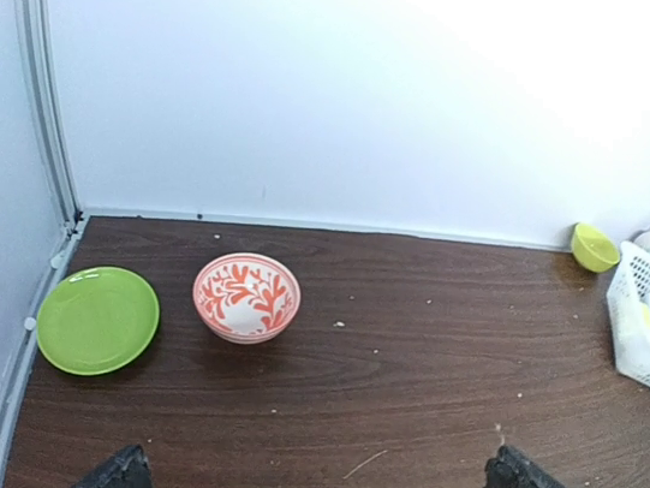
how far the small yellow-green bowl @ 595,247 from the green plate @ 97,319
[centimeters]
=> Approximately 87cm.
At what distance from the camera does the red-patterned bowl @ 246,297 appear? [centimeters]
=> Approximately 47cm.
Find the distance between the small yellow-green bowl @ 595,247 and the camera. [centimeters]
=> Approximately 70cm.
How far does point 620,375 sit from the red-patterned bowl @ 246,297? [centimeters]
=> Approximately 58cm.
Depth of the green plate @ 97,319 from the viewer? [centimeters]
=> Approximately 42cm.
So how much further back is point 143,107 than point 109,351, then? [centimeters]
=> Approximately 10cm.
